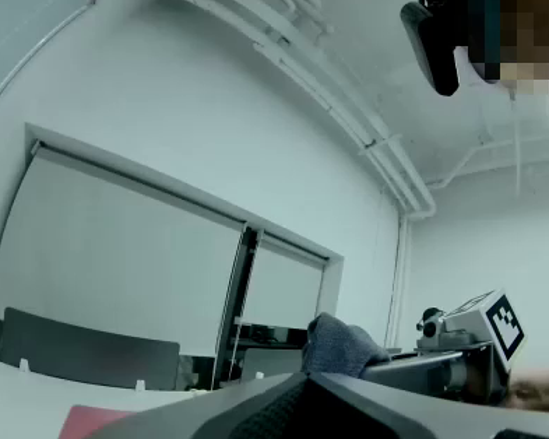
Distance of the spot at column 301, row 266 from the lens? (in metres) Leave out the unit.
1.59
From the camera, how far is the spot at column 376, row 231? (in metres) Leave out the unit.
2.03
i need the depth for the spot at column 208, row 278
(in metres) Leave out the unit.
1.10
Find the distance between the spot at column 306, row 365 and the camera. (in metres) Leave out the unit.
0.13
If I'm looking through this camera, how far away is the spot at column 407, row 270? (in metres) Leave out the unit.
2.27
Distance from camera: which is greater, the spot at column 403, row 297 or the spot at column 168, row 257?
spot at column 403, row 297
